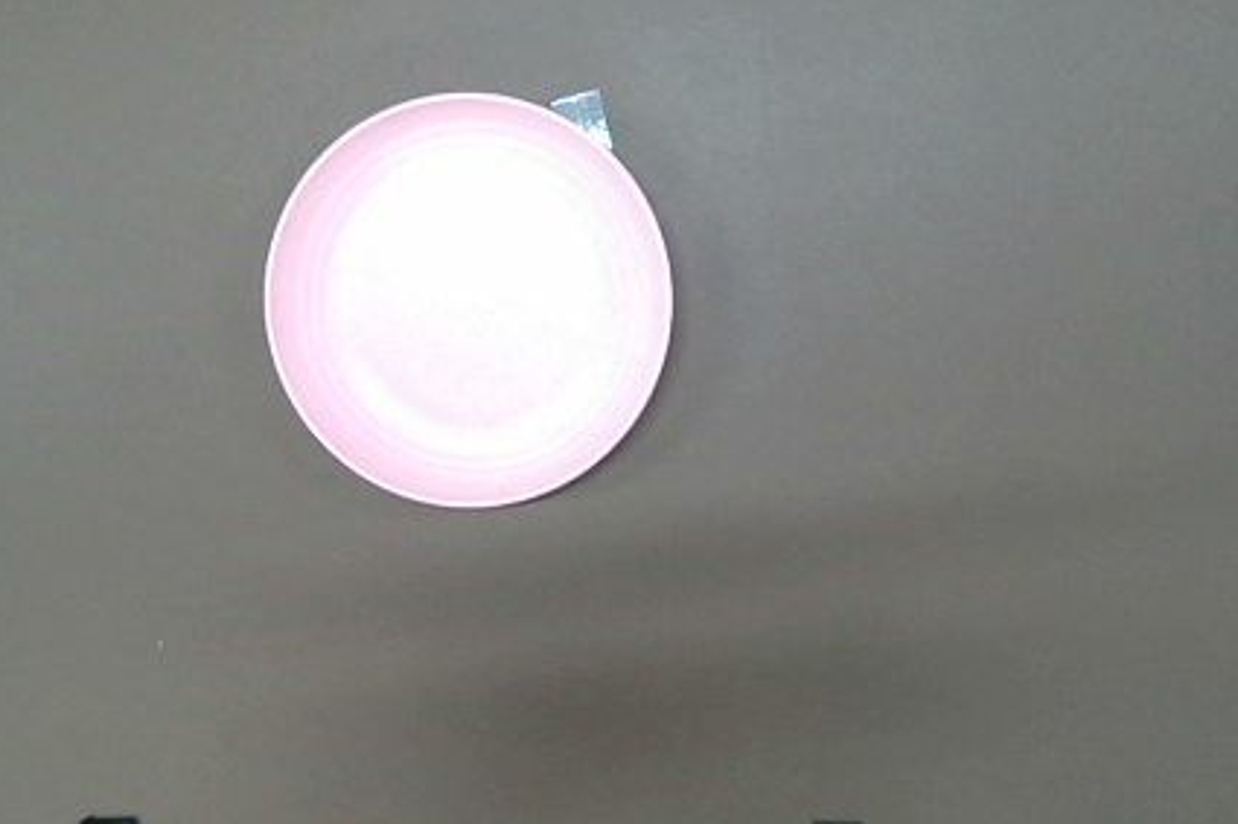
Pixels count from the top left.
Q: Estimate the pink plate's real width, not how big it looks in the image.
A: approx. 194 mm
